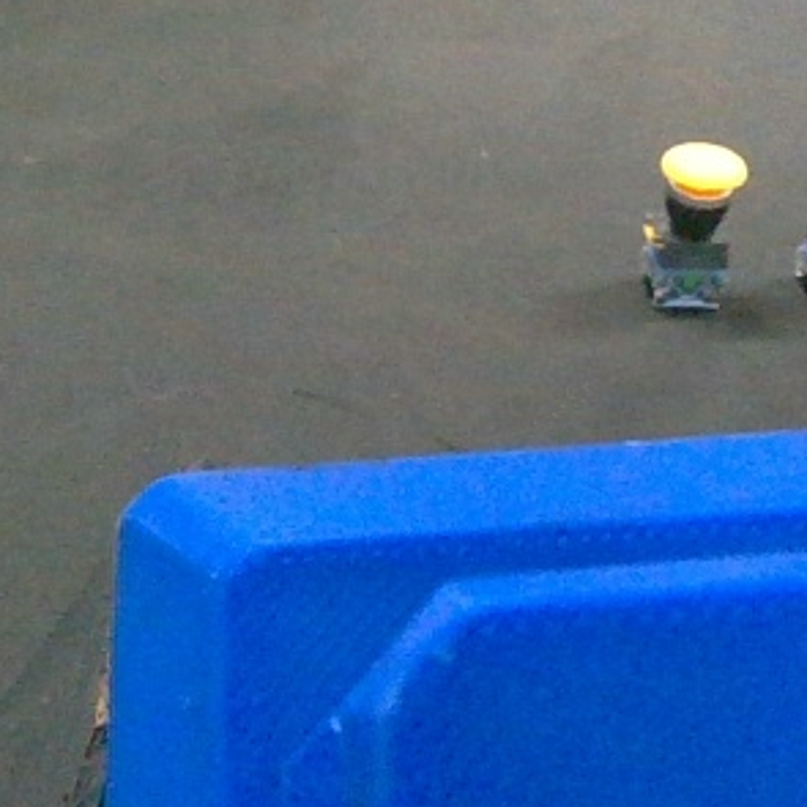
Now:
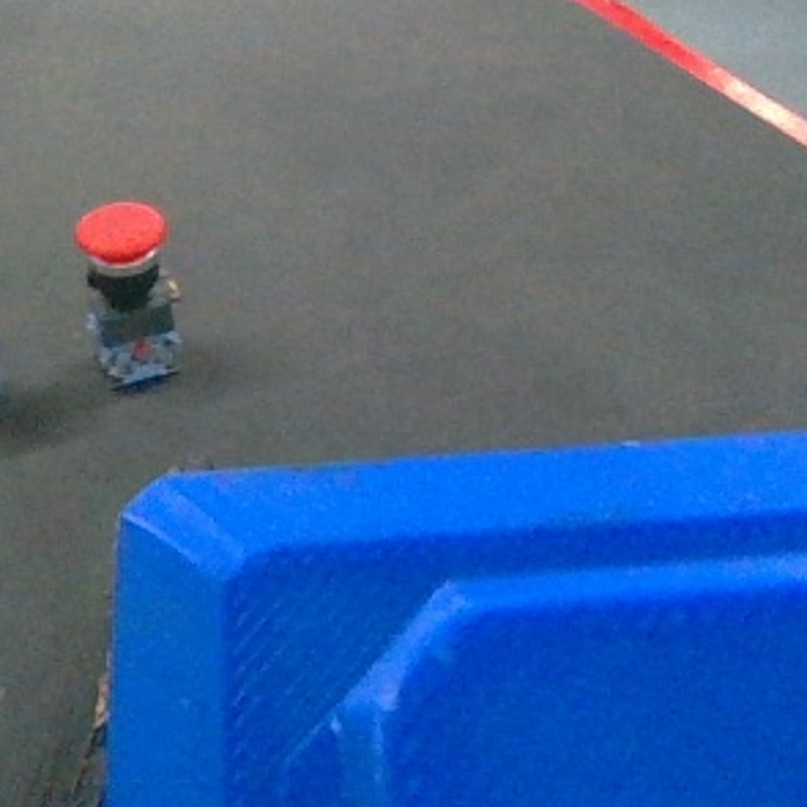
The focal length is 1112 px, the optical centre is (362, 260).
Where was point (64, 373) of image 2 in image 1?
[766, 284]
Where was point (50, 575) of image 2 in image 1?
hidden
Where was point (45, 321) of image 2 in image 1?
[743, 238]
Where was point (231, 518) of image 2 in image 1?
on the gripper
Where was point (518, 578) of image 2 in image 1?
on the gripper
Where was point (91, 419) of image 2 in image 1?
[804, 328]
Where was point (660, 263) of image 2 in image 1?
out of view
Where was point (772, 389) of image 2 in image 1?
out of view
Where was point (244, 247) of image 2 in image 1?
out of view
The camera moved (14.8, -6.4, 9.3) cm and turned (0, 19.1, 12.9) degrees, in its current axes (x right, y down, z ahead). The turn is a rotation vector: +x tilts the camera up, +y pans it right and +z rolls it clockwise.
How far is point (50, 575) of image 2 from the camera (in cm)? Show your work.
Match in image 1: hidden, so can't triangulate
Depth ≈ 41.3 cm
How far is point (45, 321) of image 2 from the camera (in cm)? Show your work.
Match in image 1: (743, 238)
Lens distortion: small
Corrected for the turn = (743, 238) rotated by (0, -19.1, -12.9) degrees = (348, 200)
Disparity in x = 348 - 45 = 303 px
Pixels from centre = 348 - 362 = -14 px
Depth = (focal length × move right - pixels from centre × move ahead) / disparity = (1112 × 14.8 - (-14) × 9.3) / 303 = (16457.6 - (-130.2)) / 303 = 16587.8 / 303 = 54.7 cm
